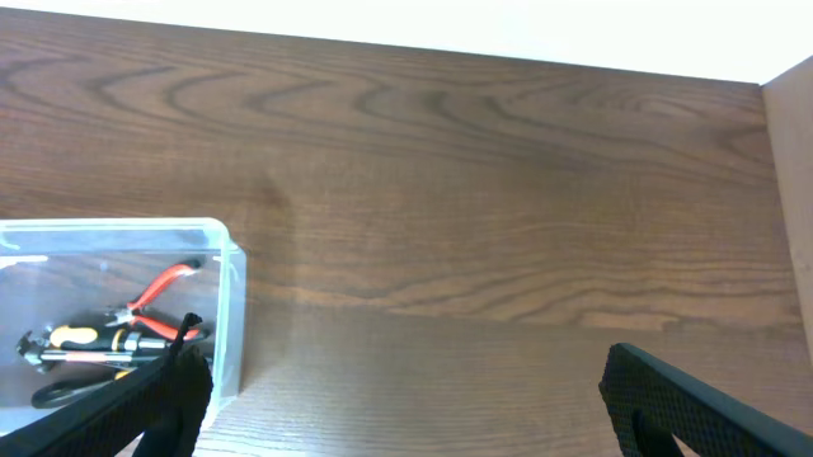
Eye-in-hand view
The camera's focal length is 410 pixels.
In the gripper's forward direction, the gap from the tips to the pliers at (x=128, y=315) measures 28.0 centimeters.
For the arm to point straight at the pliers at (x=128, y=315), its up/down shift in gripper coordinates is 19.4 centimeters down.
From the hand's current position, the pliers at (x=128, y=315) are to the left.
